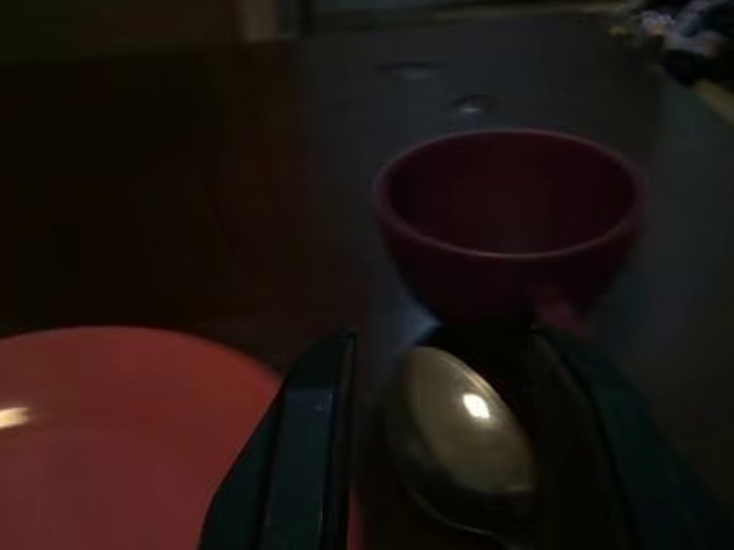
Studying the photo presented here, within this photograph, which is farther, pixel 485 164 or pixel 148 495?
pixel 485 164

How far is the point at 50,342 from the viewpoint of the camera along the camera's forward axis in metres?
0.268

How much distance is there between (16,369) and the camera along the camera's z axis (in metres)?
0.264

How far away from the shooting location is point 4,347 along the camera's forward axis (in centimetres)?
26.7

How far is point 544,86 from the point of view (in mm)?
546

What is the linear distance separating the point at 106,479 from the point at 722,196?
1.095ft

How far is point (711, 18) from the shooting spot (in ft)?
4.325

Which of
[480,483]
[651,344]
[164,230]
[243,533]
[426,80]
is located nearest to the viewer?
[243,533]

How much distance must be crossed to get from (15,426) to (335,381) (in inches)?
8.43

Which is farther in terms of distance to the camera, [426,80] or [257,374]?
[426,80]

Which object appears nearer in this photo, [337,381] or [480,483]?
[337,381]

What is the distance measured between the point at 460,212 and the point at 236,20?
83.2 cm

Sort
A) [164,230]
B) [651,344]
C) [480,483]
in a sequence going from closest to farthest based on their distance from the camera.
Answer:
[480,483] < [651,344] < [164,230]

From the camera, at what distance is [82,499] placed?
0.232 m

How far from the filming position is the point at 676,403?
0.259m

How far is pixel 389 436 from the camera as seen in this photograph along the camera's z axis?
0.746ft

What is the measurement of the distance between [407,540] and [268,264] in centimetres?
17.5

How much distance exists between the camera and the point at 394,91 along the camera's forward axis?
0.552 meters

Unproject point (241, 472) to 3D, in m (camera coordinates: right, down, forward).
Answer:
(-0.013, 0.021, 0.076)

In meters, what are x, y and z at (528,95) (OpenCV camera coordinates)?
(0.120, -0.135, 0.533)

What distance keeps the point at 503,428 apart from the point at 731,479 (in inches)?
3.18

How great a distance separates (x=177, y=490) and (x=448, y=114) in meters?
0.352

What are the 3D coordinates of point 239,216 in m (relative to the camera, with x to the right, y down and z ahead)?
(-0.071, -0.033, 0.401)
